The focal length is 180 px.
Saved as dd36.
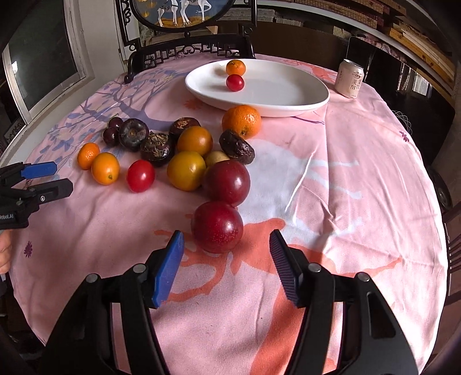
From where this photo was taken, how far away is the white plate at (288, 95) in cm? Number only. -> 27.3
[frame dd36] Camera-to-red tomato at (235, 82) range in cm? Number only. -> 25.5
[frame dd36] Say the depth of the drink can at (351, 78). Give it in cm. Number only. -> 26.9
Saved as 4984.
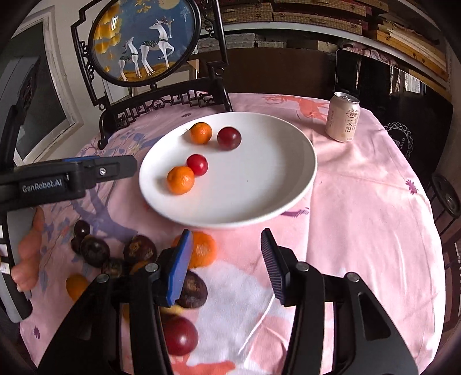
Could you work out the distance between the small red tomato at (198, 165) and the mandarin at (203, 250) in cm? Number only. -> 12.4
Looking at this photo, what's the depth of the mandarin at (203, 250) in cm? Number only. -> 14.7
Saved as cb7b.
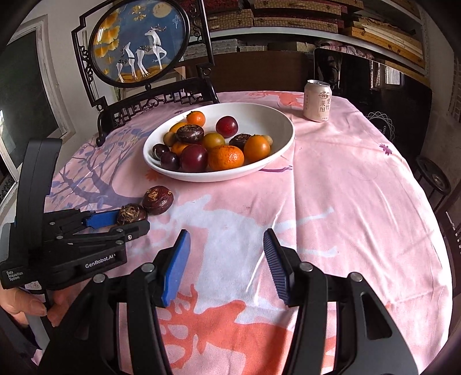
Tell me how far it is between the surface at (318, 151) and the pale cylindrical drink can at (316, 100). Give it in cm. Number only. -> 14.5
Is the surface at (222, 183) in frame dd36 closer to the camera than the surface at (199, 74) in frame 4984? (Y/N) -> Y
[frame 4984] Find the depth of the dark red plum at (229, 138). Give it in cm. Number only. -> 26.5
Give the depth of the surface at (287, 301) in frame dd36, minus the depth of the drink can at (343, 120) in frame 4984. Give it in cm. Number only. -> -15.2
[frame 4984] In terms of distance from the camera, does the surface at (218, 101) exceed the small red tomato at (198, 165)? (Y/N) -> Y
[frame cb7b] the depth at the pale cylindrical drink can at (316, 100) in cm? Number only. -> 30.9
